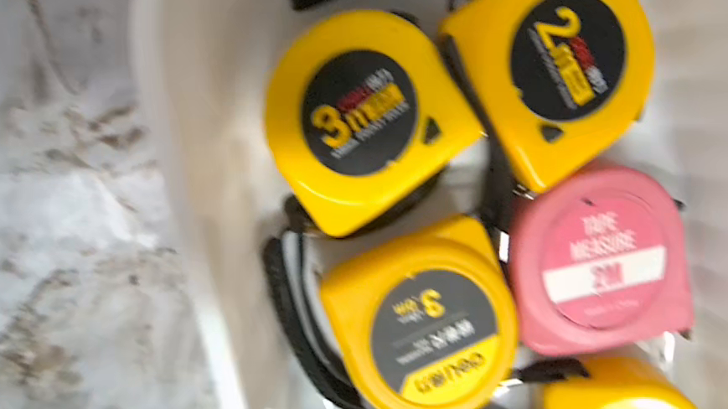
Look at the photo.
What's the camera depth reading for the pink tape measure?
It's roughly 183 mm from the lens.
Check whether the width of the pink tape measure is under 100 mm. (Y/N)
Y
